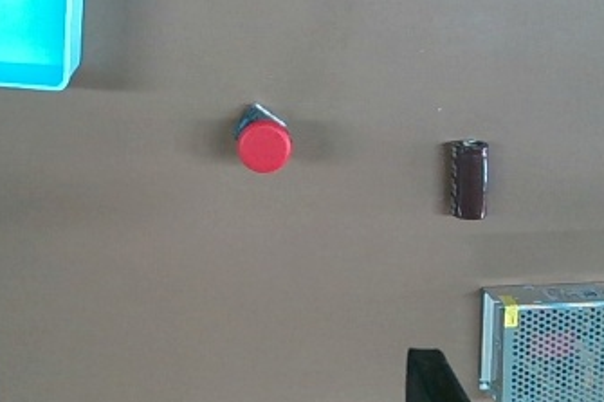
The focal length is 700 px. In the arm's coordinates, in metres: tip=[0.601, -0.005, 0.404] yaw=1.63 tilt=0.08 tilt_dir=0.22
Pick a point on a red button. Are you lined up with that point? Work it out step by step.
Red button: at (262, 146)
Spot straight below the gripper: (230, 98)
Offset right in the image ~ 0.024 m
Offset up in the image ~ -0.024 m
Image right, in the arm's axes = (cos(yaw), sin(yaw)) = (cos(1.63), sin(1.63)) = (-0.059, 0.998)
Image up, in the arm's axes = (-sin(yaw), cos(yaw)) = (-0.998, -0.059)
Move = offset right * image right + offset up * image up = 0.024 * (-0.059, 0.998) + (-0.024) * (-0.998, -0.059) = (0.023, 0.025) m
New position = tip + move = (0.601, -0.005) + (0.023, 0.025) = (0.624, 0.020) m
Distance to move = sqrt(0.023**2 + 0.025**2) = 0.034 m
Lined up (within 0.02 m)? 0.034 >= 0.02, so no
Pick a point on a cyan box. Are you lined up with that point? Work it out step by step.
Cyan box: at (73, 17)
Spot straight below the gripper: (230, 98)
Offset right in the image ~ -0.113 m
Offset up in the image ~ 0.071 m
Image right, in the arm's axes = (cos(yaw), sin(yaw)) = (cos(1.63), sin(1.63)) = (-0.059, 0.998)
Image up, in the arm's axes = (-sin(yaw), cos(yaw)) = (-0.998, -0.059)
Move = offset right * image right + offset up * image up = -0.113 * (-0.059, 0.998) + 0.071 * (-0.998, -0.059) = (-0.064, -0.117) m
New position = tip + move = (0.601, -0.005) + (-0.064, -0.117) = (0.537, -0.122) m
Distance to move = sqrt((-0.064)**2 + (-0.117)**2) = 0.133 m
Lined up (within 0.02 m)? 0.133 >= 0.02, so no
